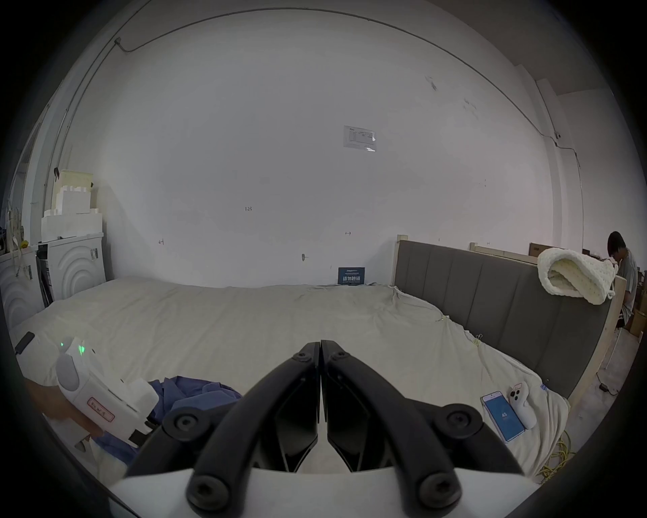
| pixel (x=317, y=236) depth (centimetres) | 116 |
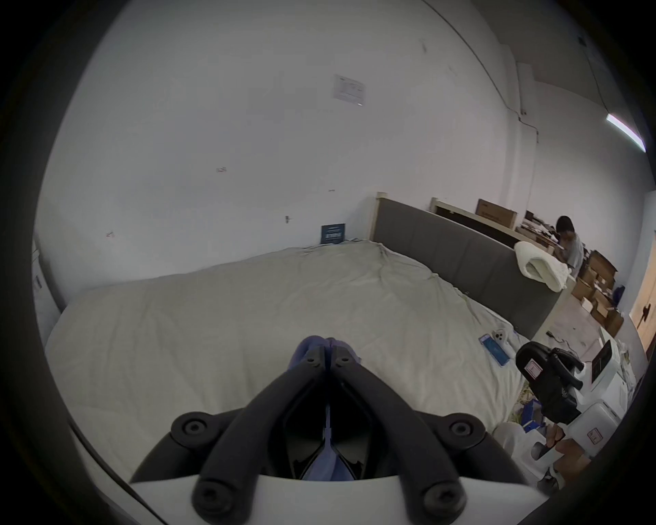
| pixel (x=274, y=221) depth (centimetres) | 101 |
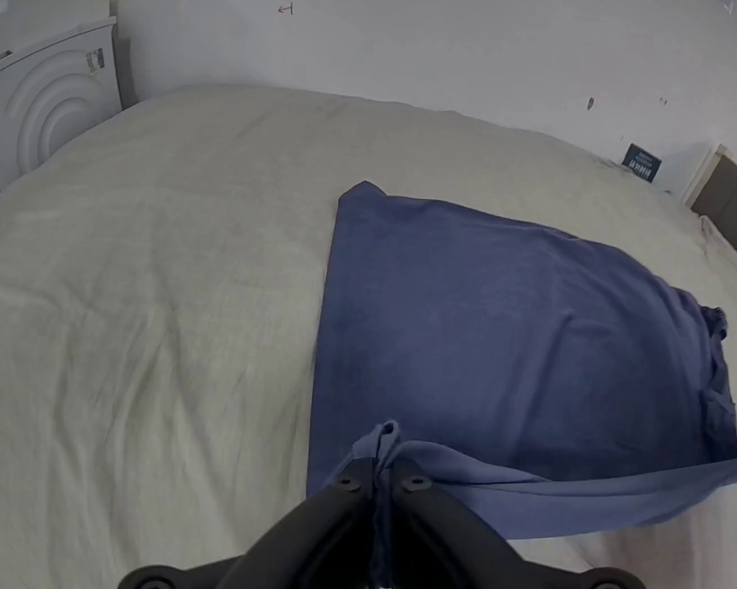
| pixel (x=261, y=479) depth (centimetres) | 18 |
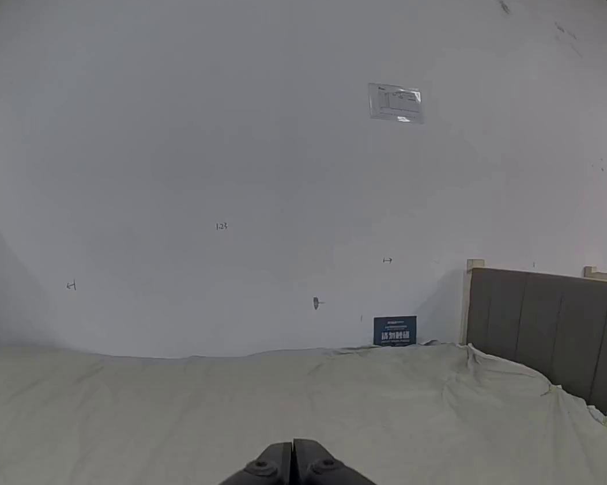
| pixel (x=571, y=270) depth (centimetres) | 130 |
